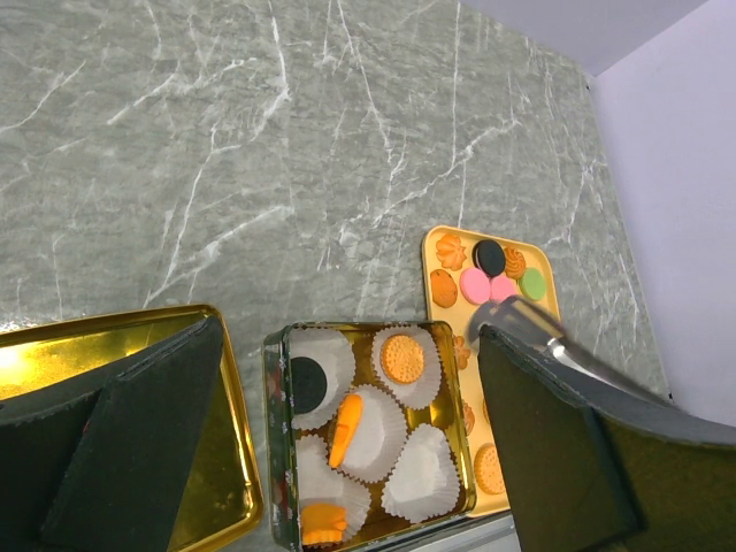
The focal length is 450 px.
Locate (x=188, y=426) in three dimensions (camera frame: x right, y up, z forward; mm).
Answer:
(-49, -40, 123)

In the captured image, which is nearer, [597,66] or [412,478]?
[412,478]

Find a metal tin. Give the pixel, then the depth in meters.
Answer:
[274,460], 0.347 meters

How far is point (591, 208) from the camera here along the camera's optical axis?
743mm

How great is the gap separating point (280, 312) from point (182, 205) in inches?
4.84

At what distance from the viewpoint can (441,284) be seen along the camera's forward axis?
50.2 centimetres

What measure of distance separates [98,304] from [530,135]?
0.635m

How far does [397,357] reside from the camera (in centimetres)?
43.3

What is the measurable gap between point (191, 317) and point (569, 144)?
0.682 metres

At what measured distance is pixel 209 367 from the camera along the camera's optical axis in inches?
5.51

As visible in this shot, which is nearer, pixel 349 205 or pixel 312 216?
pixel 312 216

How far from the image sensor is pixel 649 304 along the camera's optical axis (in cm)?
80.7

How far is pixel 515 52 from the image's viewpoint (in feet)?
2.452

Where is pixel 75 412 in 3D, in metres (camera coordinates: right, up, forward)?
(-0.050, -0.023, 0.076)

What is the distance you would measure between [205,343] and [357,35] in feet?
1.721

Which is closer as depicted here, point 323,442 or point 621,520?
point 621,520

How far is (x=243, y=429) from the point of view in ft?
1.157

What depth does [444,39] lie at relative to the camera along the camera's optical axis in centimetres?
64.6
